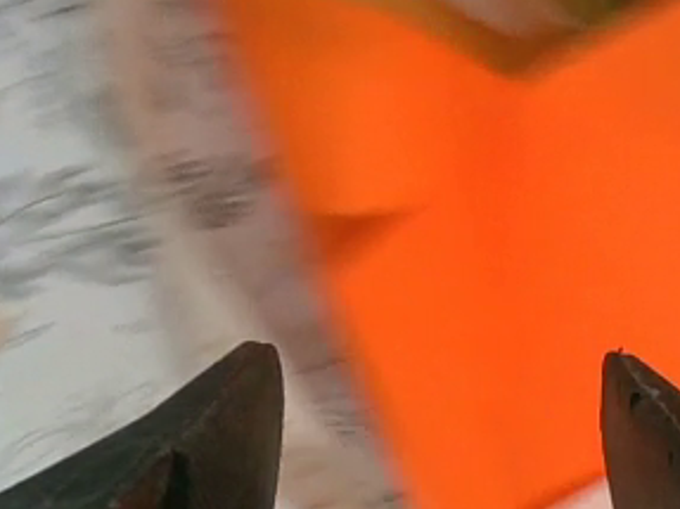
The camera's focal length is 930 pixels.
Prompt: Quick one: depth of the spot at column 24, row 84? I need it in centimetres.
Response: 26.3 centimetres

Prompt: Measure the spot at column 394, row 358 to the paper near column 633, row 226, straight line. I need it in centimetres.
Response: 10.6 centimetres

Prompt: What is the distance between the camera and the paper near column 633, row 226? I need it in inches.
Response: 11.3 inches

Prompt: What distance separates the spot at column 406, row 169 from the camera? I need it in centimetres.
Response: 22.8 centimetres

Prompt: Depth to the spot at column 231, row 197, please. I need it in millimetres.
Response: 288 millimetres

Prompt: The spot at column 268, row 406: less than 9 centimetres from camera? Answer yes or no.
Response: no

